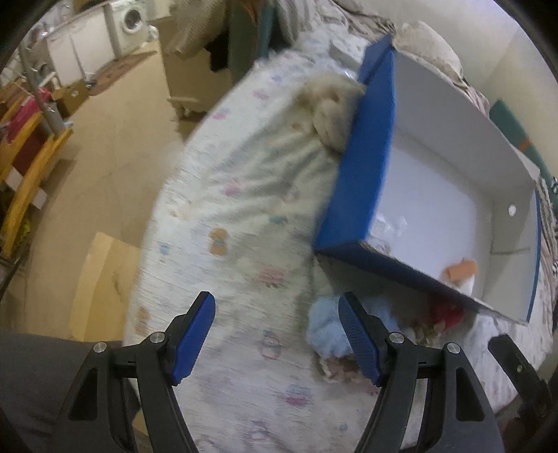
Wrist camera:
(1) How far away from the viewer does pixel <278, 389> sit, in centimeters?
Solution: 16.3 centimeters.
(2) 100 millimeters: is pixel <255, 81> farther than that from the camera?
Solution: Yes.
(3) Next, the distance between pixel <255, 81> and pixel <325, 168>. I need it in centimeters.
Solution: 19.9 centimeters.
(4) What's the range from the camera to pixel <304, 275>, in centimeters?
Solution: 20.7 centimeters.
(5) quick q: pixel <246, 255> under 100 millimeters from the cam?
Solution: No.
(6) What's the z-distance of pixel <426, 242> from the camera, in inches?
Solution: 9.2 inches.
